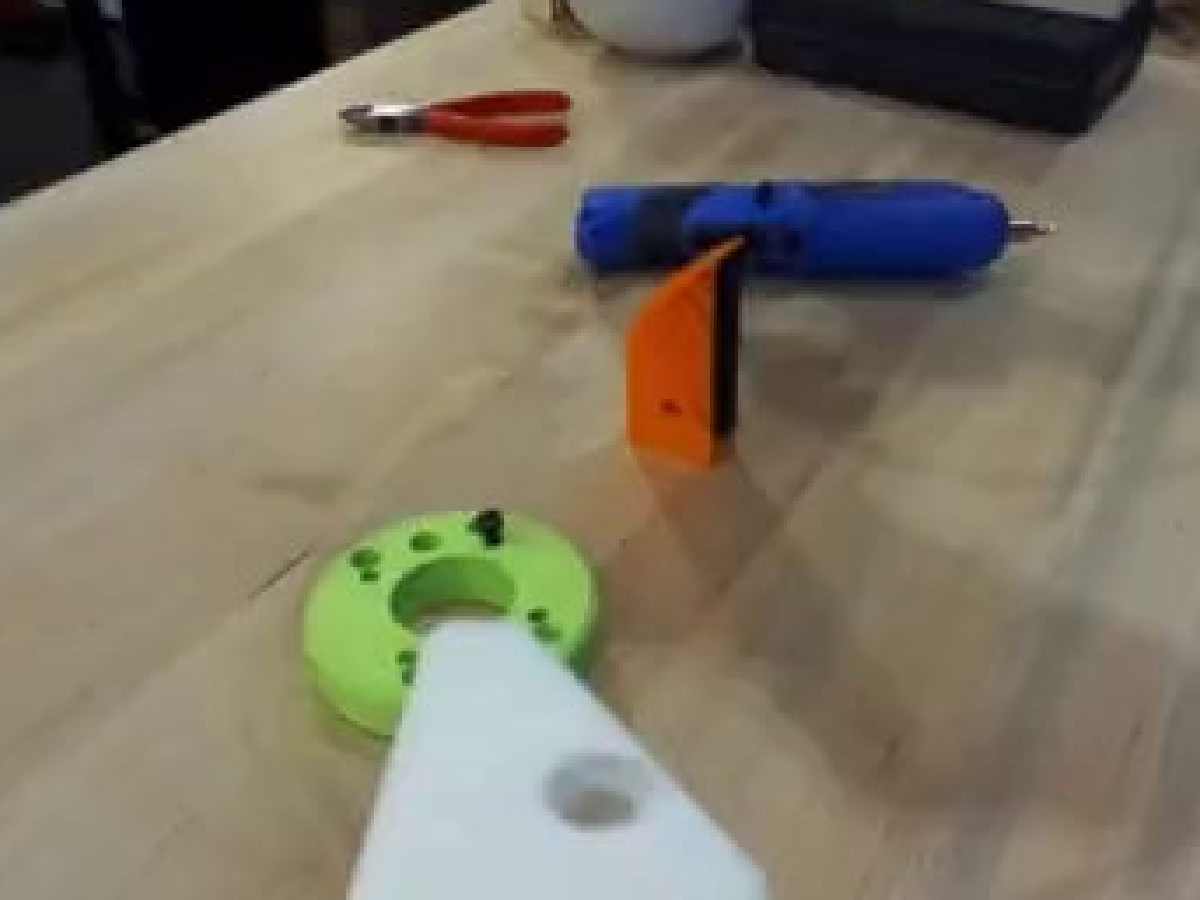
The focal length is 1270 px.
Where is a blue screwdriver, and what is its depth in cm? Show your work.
Pixel: (862, 229)
Edge pixels: (575, 231), (1047, 231)
Size in pixels = 1047 - 575 = 472 px
Physical size ≈ 23.6 cm
Depth = focal length · physical size / size in pixels = 1270 · 23.6 / 472 = 63.5 cm
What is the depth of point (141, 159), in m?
0.69
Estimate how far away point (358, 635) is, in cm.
37.7
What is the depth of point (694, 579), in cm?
43.5
